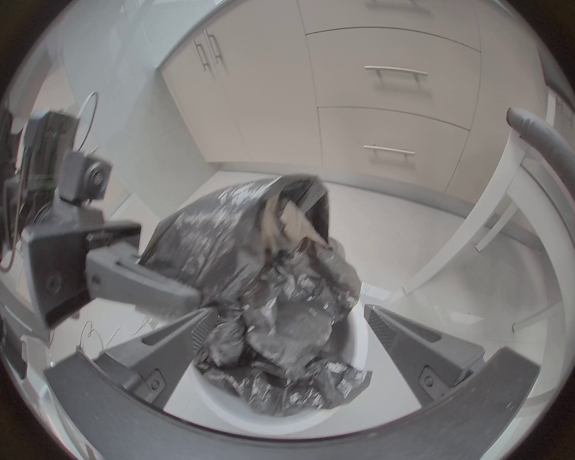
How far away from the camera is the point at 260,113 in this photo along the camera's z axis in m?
0.500

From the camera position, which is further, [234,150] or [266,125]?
[234,150]

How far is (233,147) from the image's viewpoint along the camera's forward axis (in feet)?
2.343

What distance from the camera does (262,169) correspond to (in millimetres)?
838

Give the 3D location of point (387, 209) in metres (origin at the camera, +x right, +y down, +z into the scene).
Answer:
(0.381, -0.079, 0.530)

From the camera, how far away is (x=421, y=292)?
331 millimetres

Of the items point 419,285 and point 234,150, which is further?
point 234,150

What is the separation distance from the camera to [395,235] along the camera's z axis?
0.455m

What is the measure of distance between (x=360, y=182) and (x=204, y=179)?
956mm

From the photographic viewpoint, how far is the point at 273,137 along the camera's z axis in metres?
0.567

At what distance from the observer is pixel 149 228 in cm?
72.0

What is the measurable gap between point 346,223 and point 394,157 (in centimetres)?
27.3

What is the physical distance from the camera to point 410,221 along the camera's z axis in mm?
475

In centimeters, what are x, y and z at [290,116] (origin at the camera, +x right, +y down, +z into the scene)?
(0.9, -39.3, 46.8)

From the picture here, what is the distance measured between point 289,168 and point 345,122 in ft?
1.262

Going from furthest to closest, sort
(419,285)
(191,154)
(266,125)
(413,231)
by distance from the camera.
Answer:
(191,154), (266,125), (413,231), (419,285)

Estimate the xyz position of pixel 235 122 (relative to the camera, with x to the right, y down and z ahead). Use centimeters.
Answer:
(-23.0, -47.5, 58.1)

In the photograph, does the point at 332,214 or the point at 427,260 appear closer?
the point at 427,260

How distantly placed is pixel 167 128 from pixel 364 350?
1126 mm

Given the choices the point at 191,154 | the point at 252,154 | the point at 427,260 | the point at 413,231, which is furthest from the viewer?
the point at 191,154

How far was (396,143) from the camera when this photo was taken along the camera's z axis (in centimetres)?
36.9

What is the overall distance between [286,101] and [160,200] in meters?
0.832

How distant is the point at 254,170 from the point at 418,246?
0.883 metres
